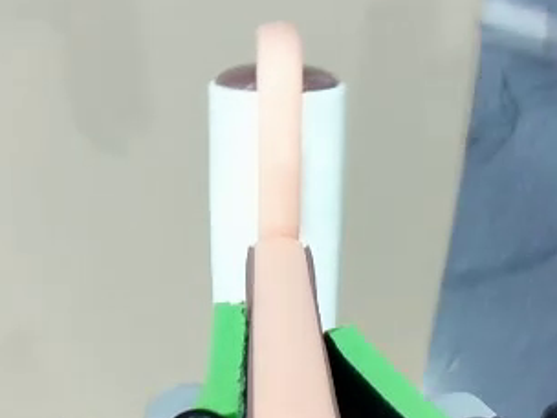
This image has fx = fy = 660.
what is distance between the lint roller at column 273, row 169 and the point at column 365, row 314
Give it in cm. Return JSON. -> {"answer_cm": 29.3}
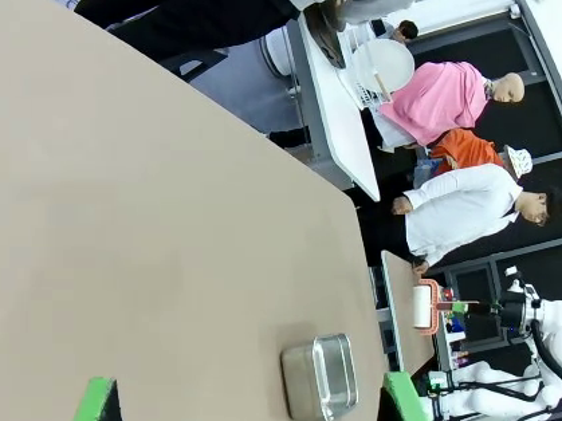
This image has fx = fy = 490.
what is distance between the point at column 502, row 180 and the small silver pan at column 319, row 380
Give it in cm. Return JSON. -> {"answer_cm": 201.9}
